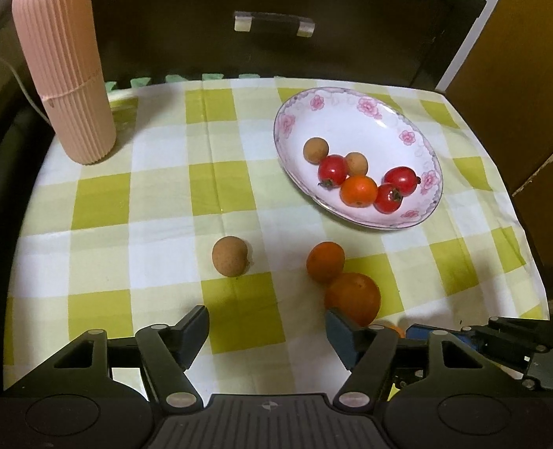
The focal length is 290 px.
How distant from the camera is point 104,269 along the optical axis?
0.201 m

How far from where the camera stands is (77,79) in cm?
16.2

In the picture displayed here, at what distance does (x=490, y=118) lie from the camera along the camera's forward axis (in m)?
0.677

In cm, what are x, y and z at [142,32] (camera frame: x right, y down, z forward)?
(-15.0, -22.5, 25.9)

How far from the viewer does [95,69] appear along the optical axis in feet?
0.571

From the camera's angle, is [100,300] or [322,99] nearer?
[100,300]

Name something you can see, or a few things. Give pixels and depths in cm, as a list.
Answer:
- pink tube (62, 71): 14.7 cm
- checked cloth (153, 200): 23.9 cm

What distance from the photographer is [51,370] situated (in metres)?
0.057

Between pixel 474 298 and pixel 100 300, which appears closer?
pixel 100 300

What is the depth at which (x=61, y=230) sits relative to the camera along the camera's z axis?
0.206 m

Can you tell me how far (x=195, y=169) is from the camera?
0.864 feet

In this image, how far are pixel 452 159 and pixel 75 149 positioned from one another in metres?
0.442

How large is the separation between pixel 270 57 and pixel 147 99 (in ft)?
0.517

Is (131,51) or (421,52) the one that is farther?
(421,52)

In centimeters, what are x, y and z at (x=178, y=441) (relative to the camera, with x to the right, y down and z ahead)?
(-1.9, 4.2, 4.3)

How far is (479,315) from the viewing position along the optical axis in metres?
0.245

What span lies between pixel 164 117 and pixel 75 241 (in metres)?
0.161

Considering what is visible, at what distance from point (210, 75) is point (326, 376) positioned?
1.157 feet
